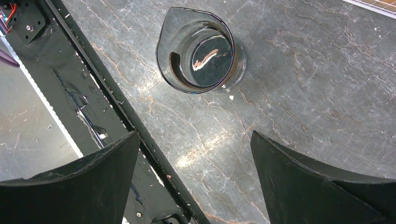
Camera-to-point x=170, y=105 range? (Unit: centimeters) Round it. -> 33 centimeters
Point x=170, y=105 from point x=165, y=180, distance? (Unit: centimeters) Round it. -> 14 centimeters
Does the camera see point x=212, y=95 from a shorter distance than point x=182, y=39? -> Nope
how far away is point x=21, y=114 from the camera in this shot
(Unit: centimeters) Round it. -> 41 centimeters
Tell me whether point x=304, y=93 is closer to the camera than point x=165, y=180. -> Yep
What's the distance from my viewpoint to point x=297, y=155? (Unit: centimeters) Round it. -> 10 centimeters
